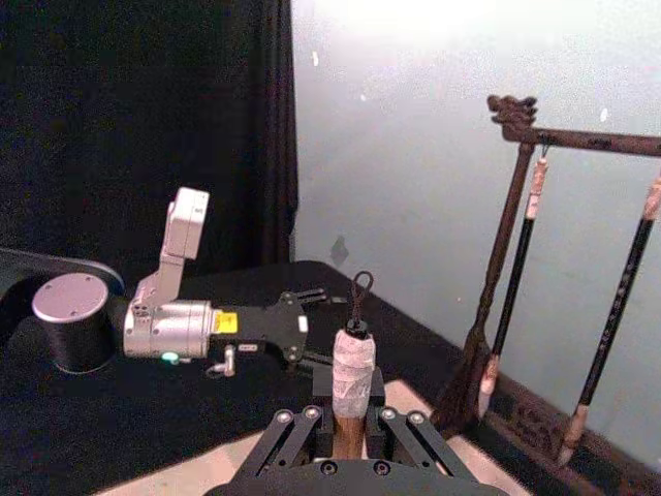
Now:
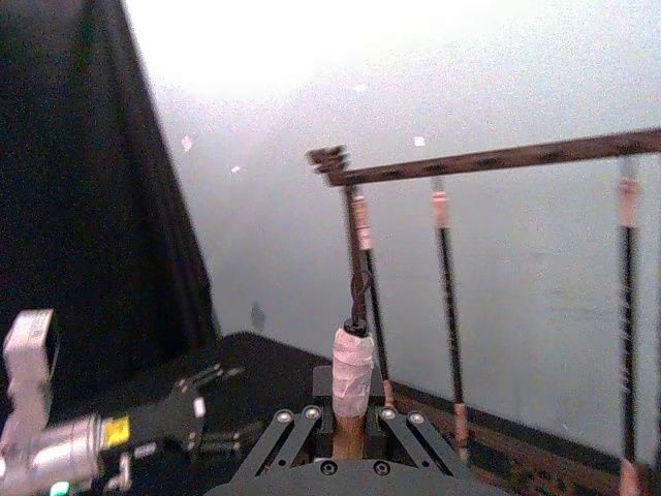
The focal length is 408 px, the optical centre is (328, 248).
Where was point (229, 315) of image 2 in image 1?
[308, 242]
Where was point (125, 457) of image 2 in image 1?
[230, 349]
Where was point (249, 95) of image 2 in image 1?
[405, 20]
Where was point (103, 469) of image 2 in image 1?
[207, 352]
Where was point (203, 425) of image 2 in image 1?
[305, 342]
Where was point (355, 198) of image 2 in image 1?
[538, 160]
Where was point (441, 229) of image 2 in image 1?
[647, 222]
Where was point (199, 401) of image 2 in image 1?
[303, 318]
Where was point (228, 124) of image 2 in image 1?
[370, 47]
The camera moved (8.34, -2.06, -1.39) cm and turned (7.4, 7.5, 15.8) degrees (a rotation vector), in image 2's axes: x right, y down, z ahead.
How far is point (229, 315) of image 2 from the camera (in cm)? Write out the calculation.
Same point in image 1: (308, 242)
Lens distortion: small
With the camera's turn undone = (308, 242) rotated by (-7.4, -7.5, -15.8) degrees = (261, 308)
Shift in x = 261 - 229 = 32 px
Pixels from centre = 261 - 328 = -67 px
Depth = (focal length × move right - pixels from centre × move ahead) / shift = (408 × 8.34 - (-67) × (-1.39)) / 32 = (3402.72 - 93.13) / 32 = 3309.59 / 32 = 103.4 cm
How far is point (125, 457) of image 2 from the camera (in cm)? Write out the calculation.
Same point in image 1: (230, 349)
Lens distortion: small
With the camera's turn undone = (230, 349) rotated by (-7.4, -7.5, -15.8) degrees = (208, 445)
Shift in x = 208 - 125 = 83 px
Pixels from centre = 208 - 328 = -120 px
Depth = (focal length × move right - pixels from centre × move ahead) / shift = (408 × 8.34 - (-120) × (-1.39)) / 83 = (3402.72 - 166.8) / 83 = 3235.92 / 83 = 39.0 cm
